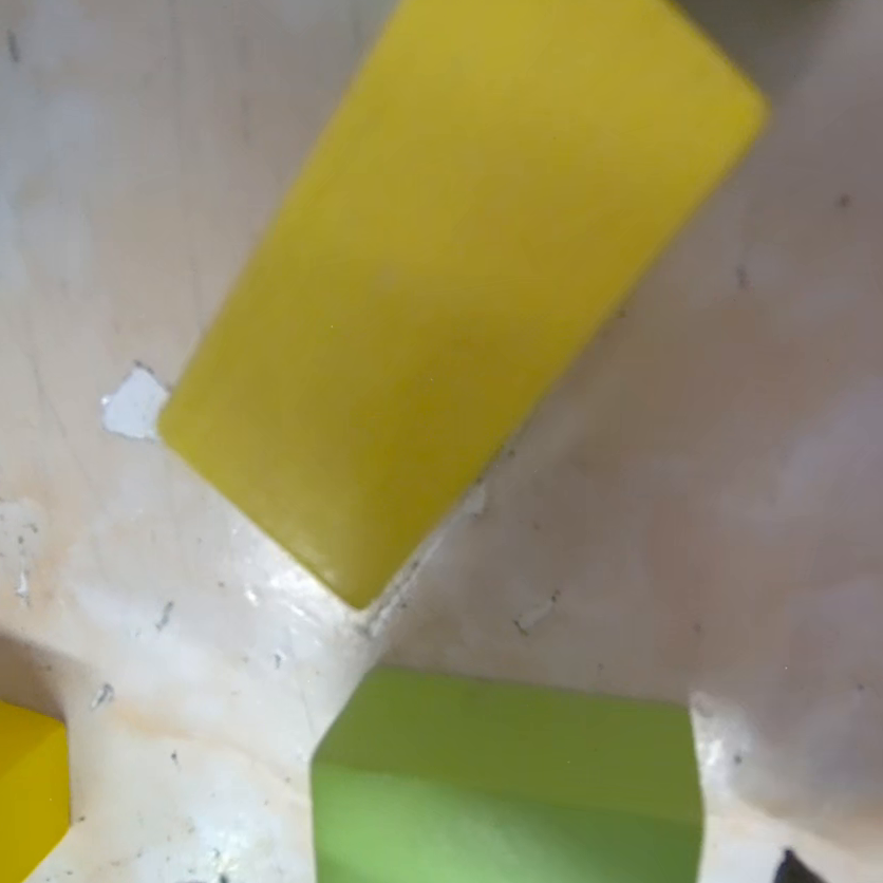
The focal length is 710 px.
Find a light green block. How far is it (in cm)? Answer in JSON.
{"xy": [508, 808], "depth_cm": 8.8}
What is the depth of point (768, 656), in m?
0.101
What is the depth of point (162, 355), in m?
0.106
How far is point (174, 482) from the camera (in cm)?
11.2
